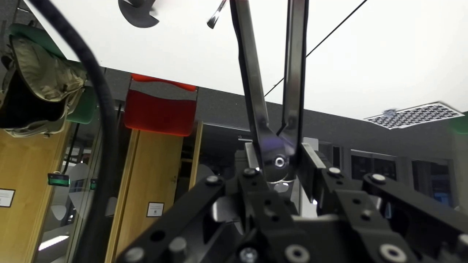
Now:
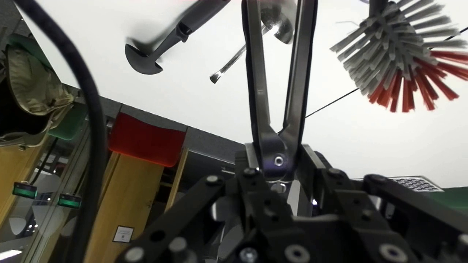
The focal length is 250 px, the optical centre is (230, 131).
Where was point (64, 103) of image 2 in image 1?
[75, 87]
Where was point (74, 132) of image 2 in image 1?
[91, 116]
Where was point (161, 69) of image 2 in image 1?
[157, 21]
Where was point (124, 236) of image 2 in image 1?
[156, 211]
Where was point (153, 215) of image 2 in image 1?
[179, 190]
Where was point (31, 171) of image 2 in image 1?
[61, 159]
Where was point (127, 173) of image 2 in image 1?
[148, 153]
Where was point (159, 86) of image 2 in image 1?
[158, 41]
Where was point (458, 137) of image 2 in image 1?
out of view
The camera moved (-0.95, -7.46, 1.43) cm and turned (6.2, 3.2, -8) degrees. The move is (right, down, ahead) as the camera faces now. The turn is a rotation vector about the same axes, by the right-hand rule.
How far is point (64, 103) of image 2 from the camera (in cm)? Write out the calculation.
In image 1: (75, 87)
Lens distortion: small
With the camera's turn undone = (75, 87) rotated by (-6.2, -3.2, 8) degrees = (64, 91)
Parallax in y = 91 - 103 = -12 px
Pixels from centre = 91 - 131 = -40 px
Depth = (focal length × move down - pixels from centre × move ahead) / parallax = (250 × (-7.46) - (-40) × 1.43) / (-12) = (-1865 - (-57.2)) / (-12) = -1807.8 / (-12) = 150.7 cm
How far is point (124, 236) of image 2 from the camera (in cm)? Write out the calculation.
In image 1: (156, 211)
Lens distortion: small
With the camera's turn undone = (156, 211) rotated by (-6.2, -3.2, 8) degrees = (124, 231)
Parallax in y = 231 - 236 = -5 px, too small to triangulate
Depth by eye ≈ 386.4 cm
